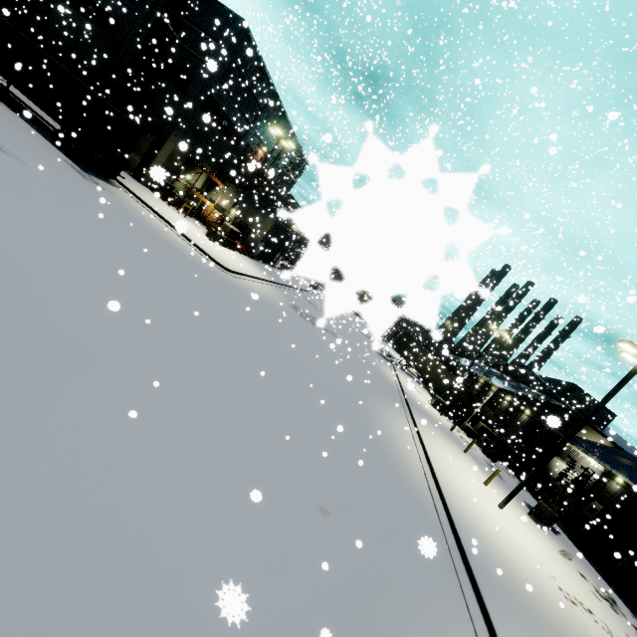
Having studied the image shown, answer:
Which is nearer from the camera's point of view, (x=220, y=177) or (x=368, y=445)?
(x=368, y=445)

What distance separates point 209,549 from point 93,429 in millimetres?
2506

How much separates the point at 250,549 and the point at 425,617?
13.6 feet

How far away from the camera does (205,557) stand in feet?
14.4

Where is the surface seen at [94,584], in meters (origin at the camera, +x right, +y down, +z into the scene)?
(-2.37, 2.81, 3.37)

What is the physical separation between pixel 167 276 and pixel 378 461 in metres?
10.8

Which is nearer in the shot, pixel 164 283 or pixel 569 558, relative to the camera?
pixel 164 283

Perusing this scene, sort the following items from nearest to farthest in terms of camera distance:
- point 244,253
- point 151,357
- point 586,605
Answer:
point 151,357, point 586,605, point 244,253

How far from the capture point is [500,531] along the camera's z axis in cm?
1282

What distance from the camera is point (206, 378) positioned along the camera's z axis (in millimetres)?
8297

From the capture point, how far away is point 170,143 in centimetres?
2617

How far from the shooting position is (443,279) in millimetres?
231

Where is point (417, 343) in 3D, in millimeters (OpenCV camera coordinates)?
(12467, 3195, 40094)

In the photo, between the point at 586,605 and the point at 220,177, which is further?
the point at 220,177

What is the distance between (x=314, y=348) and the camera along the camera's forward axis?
1931 cm

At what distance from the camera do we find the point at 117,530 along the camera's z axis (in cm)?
395

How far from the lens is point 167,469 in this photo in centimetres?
518

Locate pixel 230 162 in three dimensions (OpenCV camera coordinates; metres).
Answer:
(-9.33, -16.49, 33.72)

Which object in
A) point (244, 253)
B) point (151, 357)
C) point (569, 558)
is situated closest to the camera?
point (151, 357)

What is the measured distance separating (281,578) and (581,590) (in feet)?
56.4

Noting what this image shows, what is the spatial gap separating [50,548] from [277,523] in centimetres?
342

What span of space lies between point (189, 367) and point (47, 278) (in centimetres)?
378

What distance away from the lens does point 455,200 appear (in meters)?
0.23
